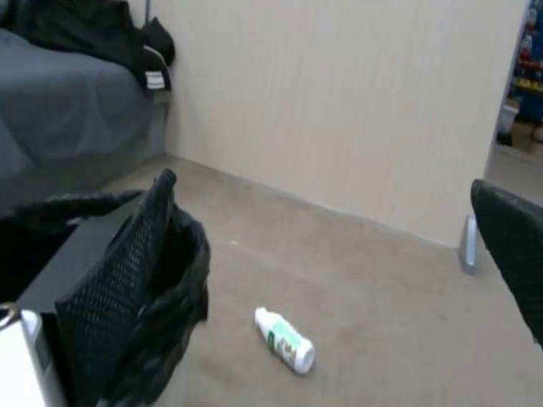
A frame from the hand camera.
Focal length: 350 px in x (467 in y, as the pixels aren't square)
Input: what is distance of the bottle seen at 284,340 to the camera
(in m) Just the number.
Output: 0.641
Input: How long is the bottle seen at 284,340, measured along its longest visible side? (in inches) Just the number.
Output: 5.6
